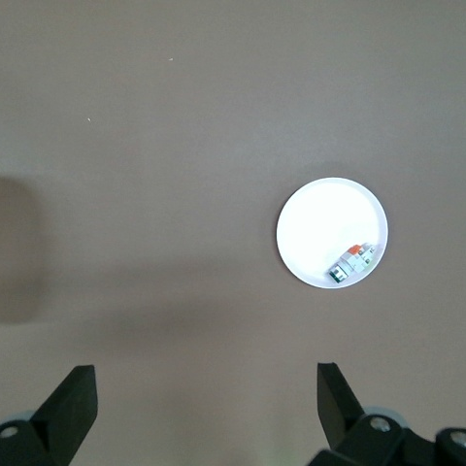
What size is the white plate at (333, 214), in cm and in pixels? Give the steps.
Physical span ≈ 18.5 cm
Edges: (277, 233), (387, 233)
Apparent span = 387 - 277 = 110 px
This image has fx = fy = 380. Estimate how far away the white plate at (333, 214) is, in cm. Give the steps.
Distance = focal length * physical span / apparent span = 380 * 18.5 / 110 = 63.9 cm
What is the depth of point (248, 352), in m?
0.66
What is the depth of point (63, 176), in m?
0.63
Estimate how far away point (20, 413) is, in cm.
67.1
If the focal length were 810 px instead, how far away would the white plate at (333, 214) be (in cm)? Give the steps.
Distance = focal length * physical span / apparent span = 810 * 18.5 / 110 = 136.2 cm
